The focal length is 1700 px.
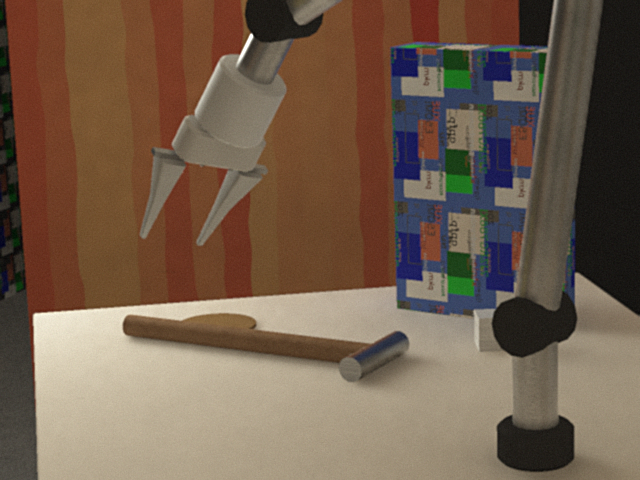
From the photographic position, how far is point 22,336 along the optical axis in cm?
530.1

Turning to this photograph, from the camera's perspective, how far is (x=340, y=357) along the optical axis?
1.81m

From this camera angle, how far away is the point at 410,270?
2022 mm

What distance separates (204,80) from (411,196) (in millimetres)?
478

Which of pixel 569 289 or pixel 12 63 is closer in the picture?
pixel 569 289

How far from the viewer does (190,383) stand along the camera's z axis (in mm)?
1776

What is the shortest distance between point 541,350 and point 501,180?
0.49 meters

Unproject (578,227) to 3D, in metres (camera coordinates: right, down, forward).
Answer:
(0.805, -0.039, 5.309)

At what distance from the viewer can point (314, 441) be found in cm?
158.4

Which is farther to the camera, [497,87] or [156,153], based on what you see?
[497,87]

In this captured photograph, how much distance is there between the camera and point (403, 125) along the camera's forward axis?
1.99 m

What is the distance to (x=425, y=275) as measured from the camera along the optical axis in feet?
6.60

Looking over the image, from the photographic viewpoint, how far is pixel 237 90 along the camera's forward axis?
1645 mm

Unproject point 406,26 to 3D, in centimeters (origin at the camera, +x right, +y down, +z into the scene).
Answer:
(12.1, -30.0, 239.1)

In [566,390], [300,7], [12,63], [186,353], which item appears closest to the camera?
[300,7]

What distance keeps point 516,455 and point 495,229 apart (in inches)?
19.79

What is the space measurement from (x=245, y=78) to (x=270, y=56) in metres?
0.03

